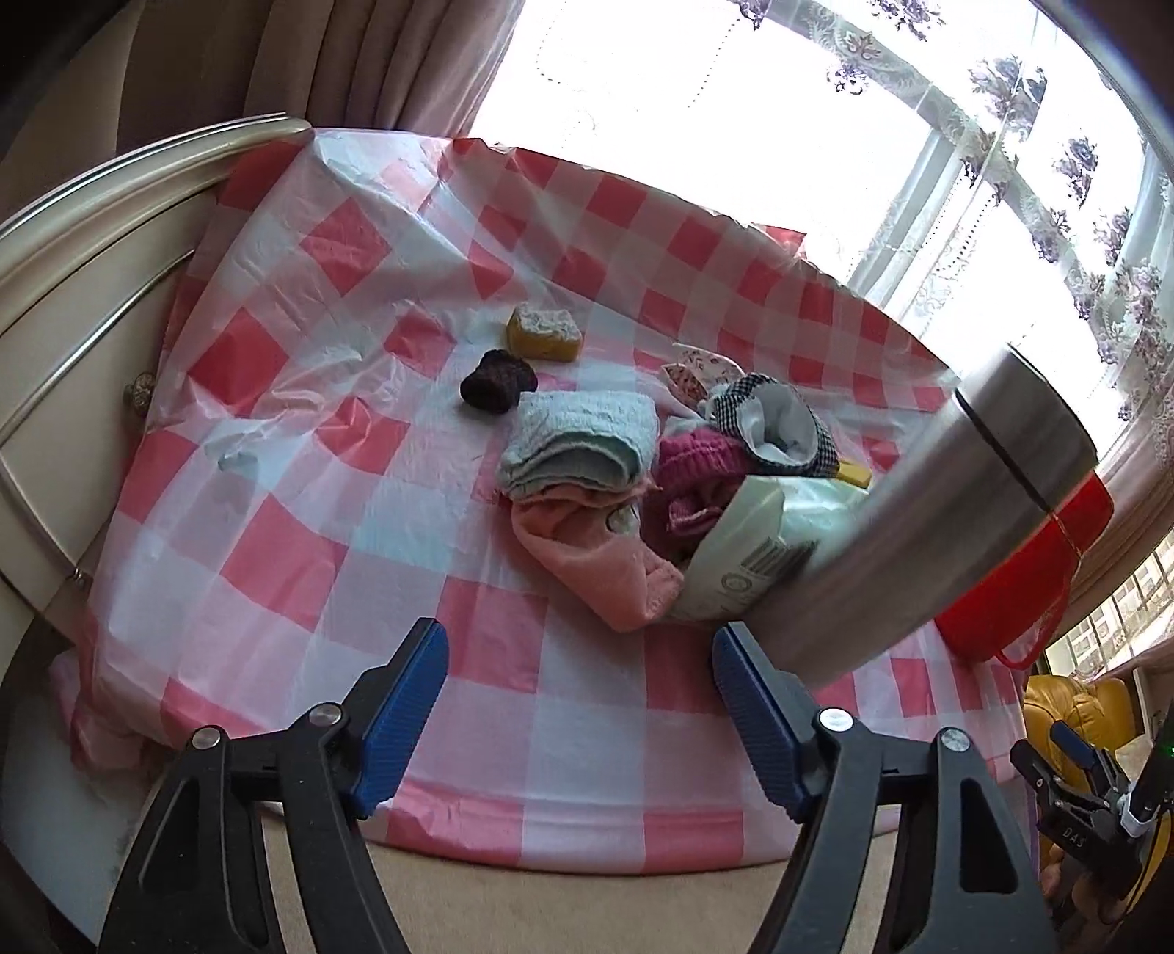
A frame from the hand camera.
**Question:** Rebuilding this photo as paper cutout layers, should the yellow sponge be placed in front of the white tissue pack? Format: JSON
**Answer:** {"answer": "no"}

**Question:** Compared with the tall steel flask, does the yellow sponge need the focus ring turned more toward infinity? Format: JSON
**Answer:** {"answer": "yes"}

**Question:** If arms enter from the left and right edges of the photo and the nearer arm always does the grasp, should the left arm take the tall steel flask? Format: JSON
**Answer:** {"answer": "no"}

**Question:** In Hebrew reading order, which of the yellow sponge or the tall steel flask would be read last? Format: JSON
**Answer:** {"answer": "the yellow sponge"}

**Question:** From the camera's perspective, is 'to the left of the white tissue pack' a wrong description of where the yellow sponge is? Format: JSON
**Answer:** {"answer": "no"}

**Question:** If you swept your eyes down from the top edge of the picture, which of the white tissue pack or the yellow sponge would you come to first? Format: JSON
**Answer:** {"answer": "the yellow sponge"}

